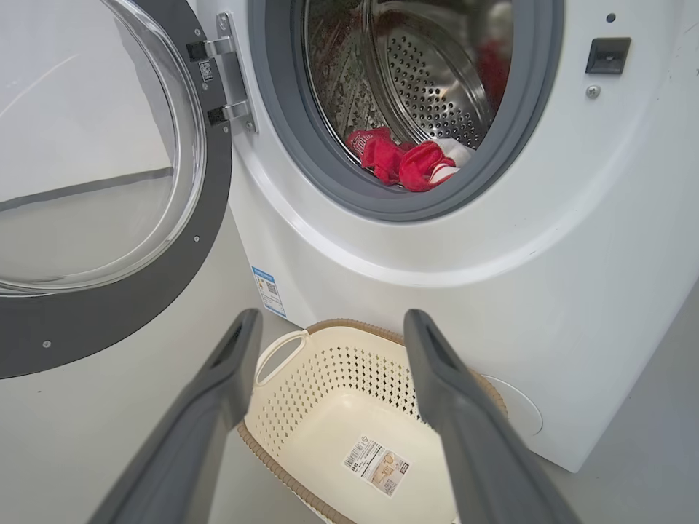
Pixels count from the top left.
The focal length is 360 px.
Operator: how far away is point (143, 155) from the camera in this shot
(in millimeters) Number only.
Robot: 425
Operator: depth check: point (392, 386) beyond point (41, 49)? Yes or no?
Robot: Yes
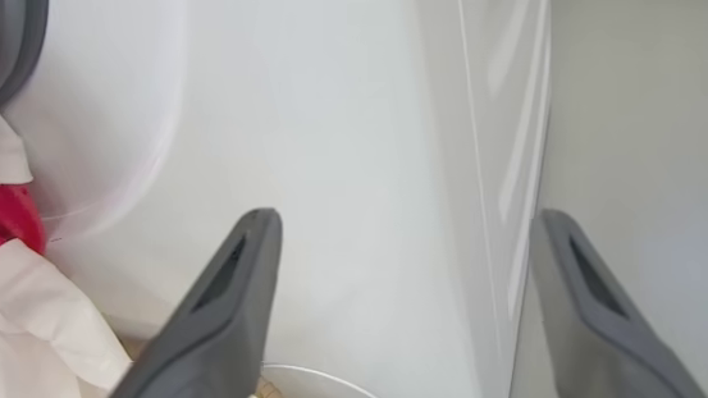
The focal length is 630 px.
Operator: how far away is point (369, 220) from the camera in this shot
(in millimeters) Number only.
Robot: 259
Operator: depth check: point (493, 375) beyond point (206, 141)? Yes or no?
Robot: Yes
